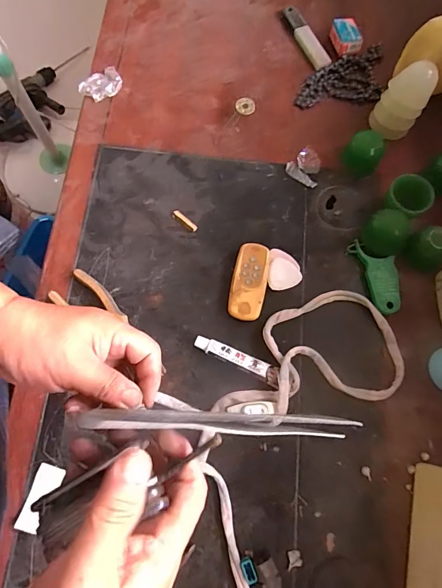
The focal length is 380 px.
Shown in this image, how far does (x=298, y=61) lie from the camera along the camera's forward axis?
60.1cm

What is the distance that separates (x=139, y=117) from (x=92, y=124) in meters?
0.069

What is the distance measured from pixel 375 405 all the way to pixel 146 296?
31.6 cm

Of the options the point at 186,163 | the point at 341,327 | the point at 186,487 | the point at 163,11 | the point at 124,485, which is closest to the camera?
the point at 124,485

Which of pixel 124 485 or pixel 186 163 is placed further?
pixel 186 163

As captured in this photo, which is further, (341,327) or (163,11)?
(163,11)

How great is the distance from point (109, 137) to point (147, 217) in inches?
5.56

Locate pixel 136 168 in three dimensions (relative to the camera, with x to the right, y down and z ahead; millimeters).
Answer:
(-120, -180, 538)

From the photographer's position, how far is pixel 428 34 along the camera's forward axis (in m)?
0.498

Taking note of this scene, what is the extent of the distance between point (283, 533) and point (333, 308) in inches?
10.60

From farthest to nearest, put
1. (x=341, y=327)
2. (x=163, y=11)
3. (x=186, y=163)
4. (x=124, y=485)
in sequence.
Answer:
(x=163, y=11) → (x=186, y=163) → (x=341, y=327) → (x=124, y=485)

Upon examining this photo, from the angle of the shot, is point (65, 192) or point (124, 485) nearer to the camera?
point (124, 485)

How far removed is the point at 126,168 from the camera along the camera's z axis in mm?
535

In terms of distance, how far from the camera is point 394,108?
1.759 feet

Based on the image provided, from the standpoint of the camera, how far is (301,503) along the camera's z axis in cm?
43.5

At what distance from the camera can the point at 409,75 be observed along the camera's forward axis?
1.655ft

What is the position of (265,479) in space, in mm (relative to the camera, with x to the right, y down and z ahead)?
(53, 217, 443)

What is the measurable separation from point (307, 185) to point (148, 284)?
0.268m

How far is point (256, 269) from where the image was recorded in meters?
0.490

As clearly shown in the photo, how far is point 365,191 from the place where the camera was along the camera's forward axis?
21.10 inches

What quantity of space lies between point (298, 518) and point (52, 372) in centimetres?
33.4

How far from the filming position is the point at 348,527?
0.429 meters

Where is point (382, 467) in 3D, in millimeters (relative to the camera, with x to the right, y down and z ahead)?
(190, 203, 445)
